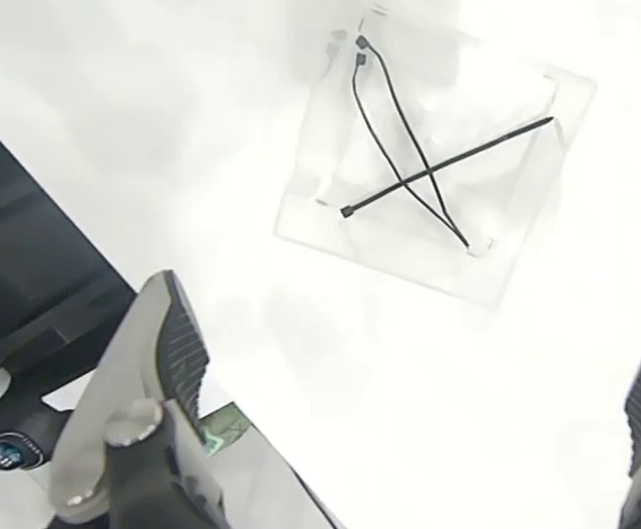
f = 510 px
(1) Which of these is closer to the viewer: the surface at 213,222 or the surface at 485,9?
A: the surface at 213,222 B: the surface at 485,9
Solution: B
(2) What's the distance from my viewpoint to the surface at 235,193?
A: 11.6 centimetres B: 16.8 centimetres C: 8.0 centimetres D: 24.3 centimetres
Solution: D
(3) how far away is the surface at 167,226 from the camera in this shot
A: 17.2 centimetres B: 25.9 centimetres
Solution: B
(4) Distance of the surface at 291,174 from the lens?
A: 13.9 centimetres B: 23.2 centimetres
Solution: B
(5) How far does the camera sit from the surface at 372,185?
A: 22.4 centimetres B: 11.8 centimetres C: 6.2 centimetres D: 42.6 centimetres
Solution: A
